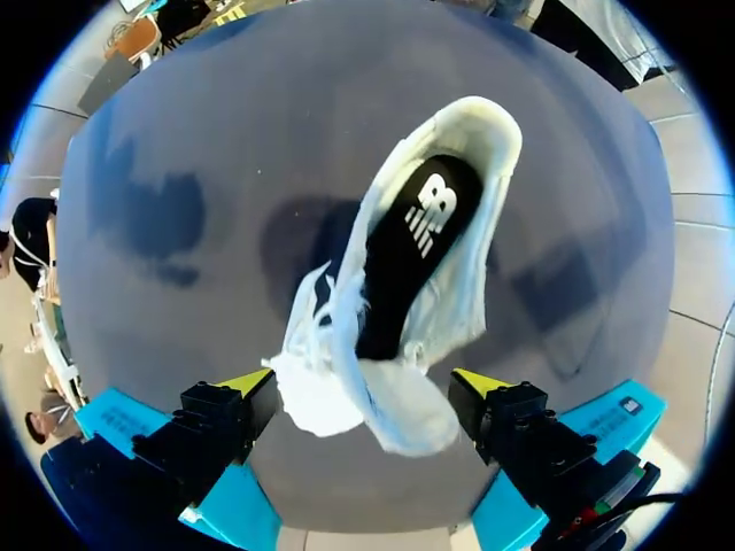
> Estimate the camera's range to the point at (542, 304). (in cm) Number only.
22.1
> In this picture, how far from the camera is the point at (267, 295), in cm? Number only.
22.1
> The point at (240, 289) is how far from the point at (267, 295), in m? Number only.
0.030
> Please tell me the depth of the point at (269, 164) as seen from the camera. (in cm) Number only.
20.2
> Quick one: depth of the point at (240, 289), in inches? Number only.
8.7
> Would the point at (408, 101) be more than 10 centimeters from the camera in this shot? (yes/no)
yes
